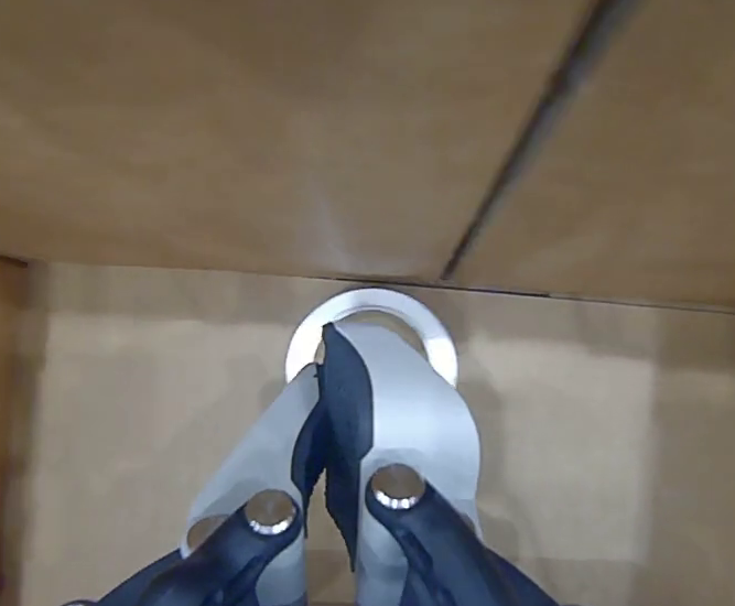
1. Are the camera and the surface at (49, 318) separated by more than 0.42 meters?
nope
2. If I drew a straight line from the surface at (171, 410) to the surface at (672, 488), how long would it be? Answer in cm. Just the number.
16.1
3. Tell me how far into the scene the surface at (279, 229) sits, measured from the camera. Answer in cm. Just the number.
11.3
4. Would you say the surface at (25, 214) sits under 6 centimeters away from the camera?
nope
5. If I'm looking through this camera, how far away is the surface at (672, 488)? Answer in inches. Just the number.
6.2
